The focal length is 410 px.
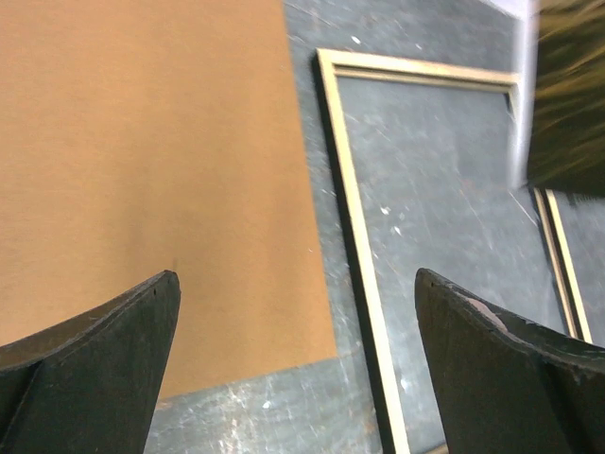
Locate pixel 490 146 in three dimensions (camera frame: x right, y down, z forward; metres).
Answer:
(0.248, -0.107, 0.541)

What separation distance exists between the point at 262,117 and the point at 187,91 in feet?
0.237

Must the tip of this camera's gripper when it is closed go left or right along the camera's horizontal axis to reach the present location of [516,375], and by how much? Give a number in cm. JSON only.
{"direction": "right", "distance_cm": 4.4}

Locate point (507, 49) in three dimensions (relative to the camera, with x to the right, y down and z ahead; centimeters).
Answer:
(30.5, -26.5, 60.8)

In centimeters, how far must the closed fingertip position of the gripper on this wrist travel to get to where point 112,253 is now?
21.8

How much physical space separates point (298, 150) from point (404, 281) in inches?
6.92

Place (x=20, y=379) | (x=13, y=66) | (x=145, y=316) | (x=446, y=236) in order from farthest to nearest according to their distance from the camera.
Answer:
(x=446, y=236)
(x=13, y=66)
(x=145, y=316)
(x=20, y=379)

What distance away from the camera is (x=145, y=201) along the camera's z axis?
0.331m

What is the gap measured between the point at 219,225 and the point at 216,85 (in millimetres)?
133

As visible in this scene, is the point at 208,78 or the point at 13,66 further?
the point at 208,78

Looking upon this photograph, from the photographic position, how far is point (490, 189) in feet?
1.718

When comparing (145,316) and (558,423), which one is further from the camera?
(145,316)

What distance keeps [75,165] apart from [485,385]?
320 millimetres

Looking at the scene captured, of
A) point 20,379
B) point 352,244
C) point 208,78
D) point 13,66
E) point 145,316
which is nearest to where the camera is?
point 20,379

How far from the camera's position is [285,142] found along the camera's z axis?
40.1 cm

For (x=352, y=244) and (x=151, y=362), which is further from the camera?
(x=352, y=244)

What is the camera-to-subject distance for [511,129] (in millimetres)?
570

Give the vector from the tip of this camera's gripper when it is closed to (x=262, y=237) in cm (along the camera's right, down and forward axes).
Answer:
(-3.4, -0.9, 22.1)

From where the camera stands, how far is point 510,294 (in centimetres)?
50.3

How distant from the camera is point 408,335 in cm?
42.1

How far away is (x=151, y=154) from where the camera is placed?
34.1cm

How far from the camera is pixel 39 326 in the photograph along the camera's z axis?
0.283 m

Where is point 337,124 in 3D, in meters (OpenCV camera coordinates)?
(0.036, -0.103, 0.413)

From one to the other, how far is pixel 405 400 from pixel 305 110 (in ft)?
1.013

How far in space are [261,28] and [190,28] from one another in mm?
74

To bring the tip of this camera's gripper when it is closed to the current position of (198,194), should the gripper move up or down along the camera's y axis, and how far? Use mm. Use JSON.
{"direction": "up", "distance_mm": 47}

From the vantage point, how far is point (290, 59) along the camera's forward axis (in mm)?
424
